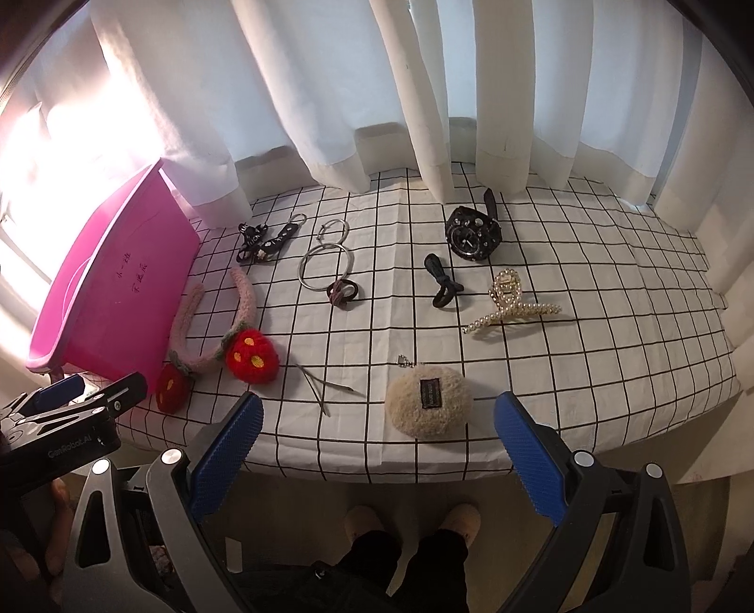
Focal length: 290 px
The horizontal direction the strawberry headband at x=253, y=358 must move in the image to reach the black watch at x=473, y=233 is right.
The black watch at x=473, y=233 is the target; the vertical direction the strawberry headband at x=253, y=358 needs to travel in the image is up.
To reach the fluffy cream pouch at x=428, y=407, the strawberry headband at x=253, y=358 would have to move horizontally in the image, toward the right.
